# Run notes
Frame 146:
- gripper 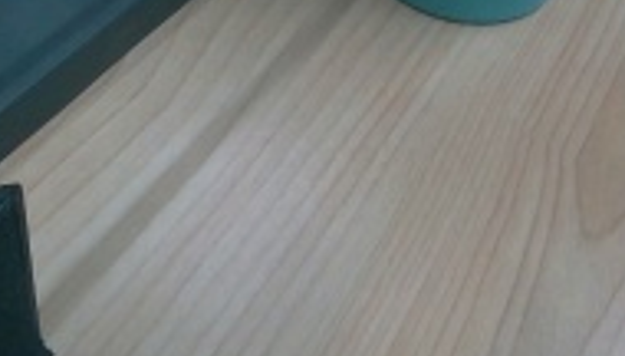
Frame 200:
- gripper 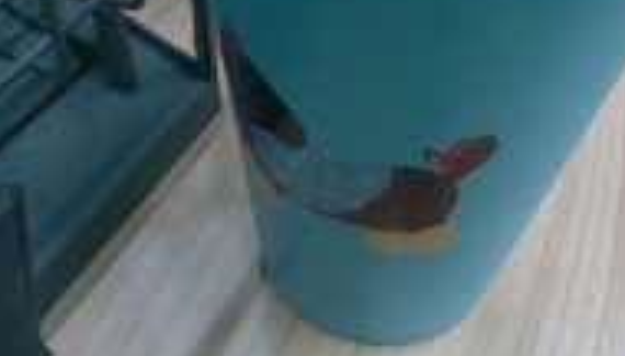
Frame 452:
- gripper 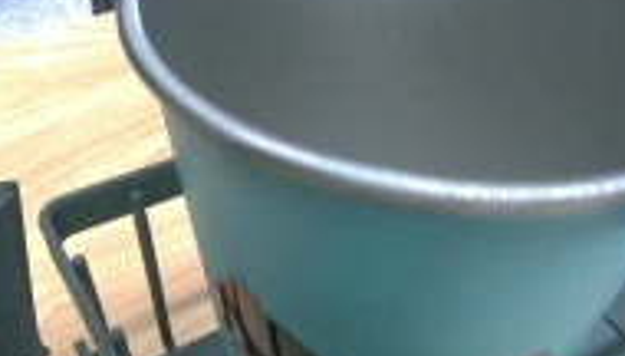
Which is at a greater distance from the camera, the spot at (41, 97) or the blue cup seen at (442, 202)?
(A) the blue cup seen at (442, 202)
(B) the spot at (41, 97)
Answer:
B
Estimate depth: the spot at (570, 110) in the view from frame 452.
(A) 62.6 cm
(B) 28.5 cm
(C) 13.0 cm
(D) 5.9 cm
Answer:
C
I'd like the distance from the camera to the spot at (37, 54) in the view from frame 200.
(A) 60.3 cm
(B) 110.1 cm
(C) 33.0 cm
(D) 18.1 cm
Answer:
D
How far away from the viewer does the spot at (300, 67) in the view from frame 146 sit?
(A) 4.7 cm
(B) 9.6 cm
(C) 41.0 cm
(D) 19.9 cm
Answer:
D
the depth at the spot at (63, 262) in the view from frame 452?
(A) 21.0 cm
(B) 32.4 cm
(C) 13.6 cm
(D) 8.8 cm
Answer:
C
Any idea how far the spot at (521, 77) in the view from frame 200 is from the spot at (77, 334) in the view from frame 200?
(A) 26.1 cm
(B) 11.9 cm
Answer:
B
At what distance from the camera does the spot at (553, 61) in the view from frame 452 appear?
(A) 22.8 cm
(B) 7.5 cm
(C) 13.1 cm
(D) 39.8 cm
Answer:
C
